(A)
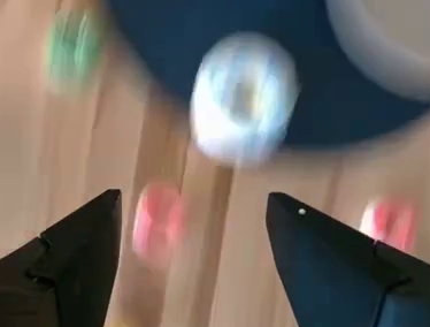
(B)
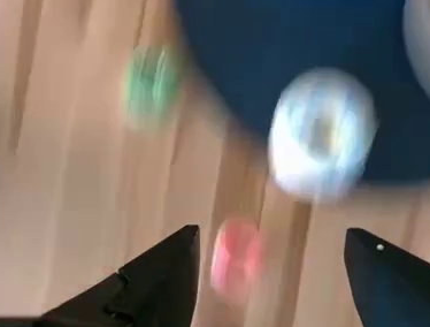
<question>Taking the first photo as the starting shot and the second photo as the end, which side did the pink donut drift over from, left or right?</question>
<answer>left</answer>
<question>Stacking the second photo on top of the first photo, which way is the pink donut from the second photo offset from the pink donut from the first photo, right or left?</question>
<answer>right</answer>
